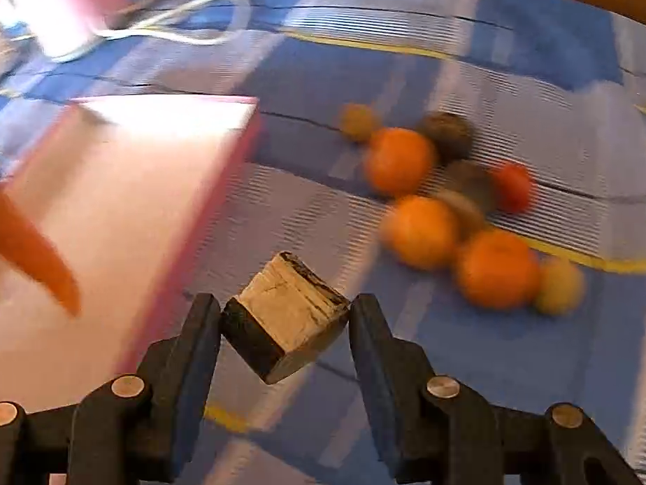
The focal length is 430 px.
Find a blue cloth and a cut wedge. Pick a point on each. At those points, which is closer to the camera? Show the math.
Blue cloth: pixel (643, 136), depth ≈ 21.2 cm
Cut wedge: pixel (286, 325), depth ≈ 10.9 cm
Compare the depths: 10.9 < 21.2
Answer: cut wedge
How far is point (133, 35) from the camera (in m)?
0.500
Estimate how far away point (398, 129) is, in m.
0.243
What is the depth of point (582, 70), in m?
0.268
